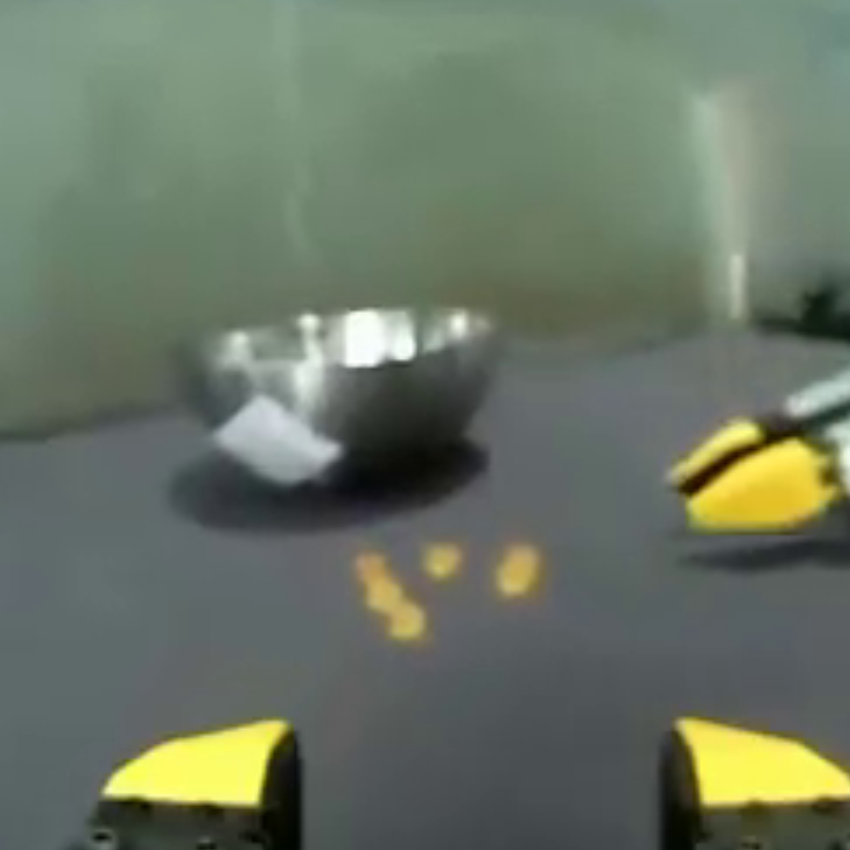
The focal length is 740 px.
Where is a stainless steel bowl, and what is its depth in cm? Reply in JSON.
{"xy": [355, 379], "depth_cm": 36.5}
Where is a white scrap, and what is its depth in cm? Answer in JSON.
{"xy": [271, 445], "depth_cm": 38.5}
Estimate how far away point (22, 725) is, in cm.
20.6
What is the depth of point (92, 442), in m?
0.563
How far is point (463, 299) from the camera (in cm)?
88.5
